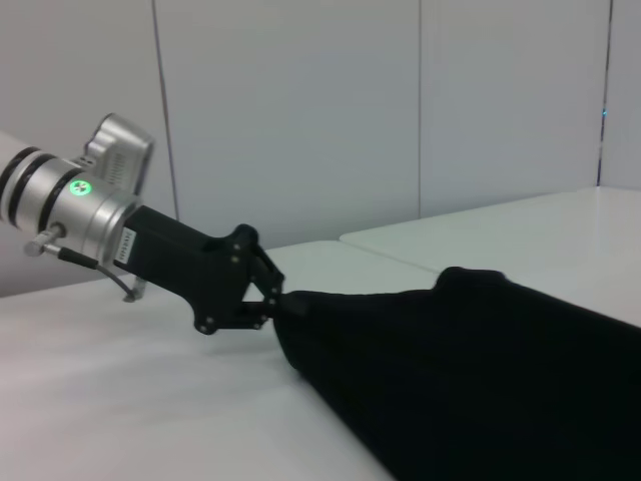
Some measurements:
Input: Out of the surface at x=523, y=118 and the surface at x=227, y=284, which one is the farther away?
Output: The surface at x=523, y=118 is more distant.
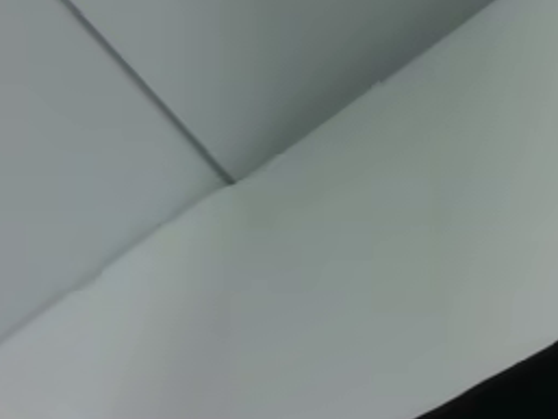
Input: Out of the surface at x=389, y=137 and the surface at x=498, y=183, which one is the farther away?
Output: The surface at x=389, y=137 is more distant.
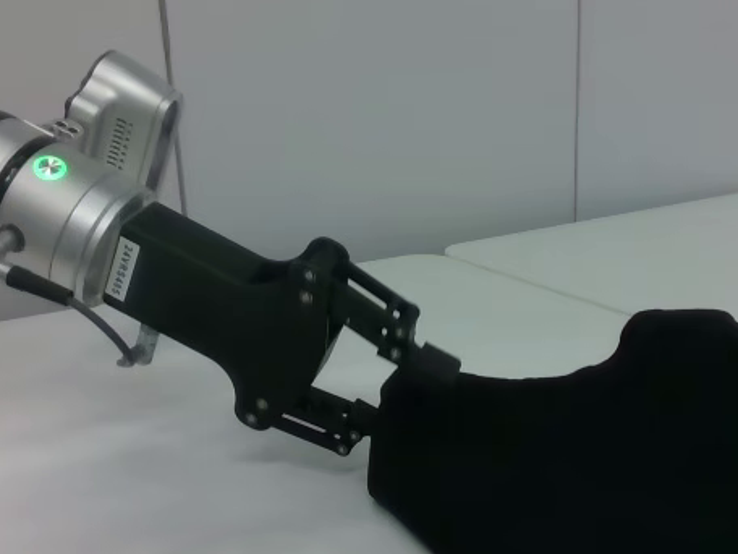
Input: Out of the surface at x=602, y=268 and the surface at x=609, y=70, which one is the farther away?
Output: The surface at x=609, y=70 is more distant.
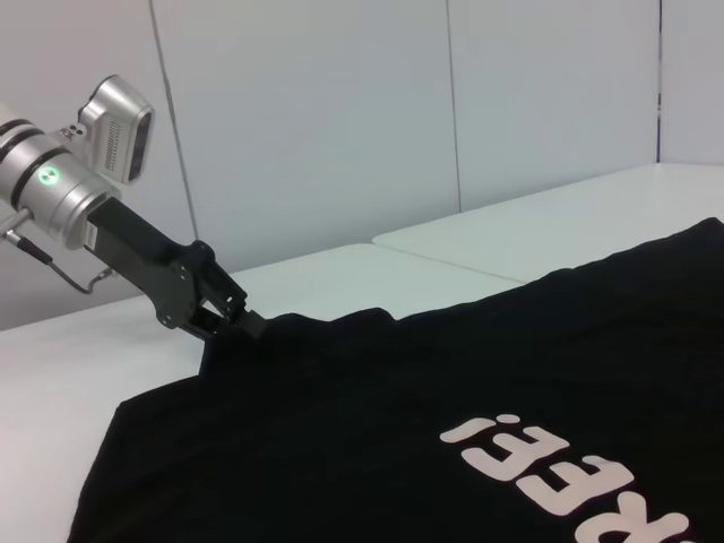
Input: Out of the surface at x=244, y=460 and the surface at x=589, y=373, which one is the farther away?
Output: The surface at x=589, y=373 is more distant.
